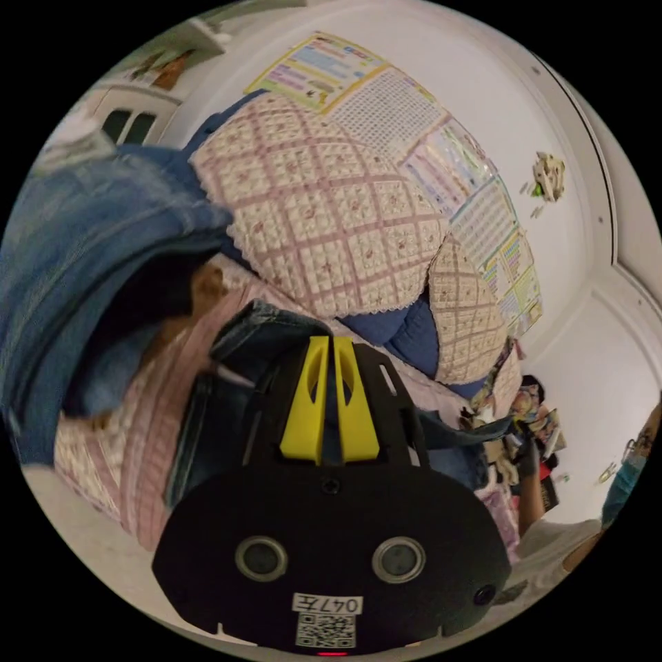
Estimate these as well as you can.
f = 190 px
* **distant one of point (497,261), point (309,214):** Point (497,261)
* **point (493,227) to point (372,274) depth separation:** 0.58 metres
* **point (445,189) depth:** 1.55 metres
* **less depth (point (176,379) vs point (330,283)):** Point (176,379)
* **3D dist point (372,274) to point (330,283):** 0.28 metres
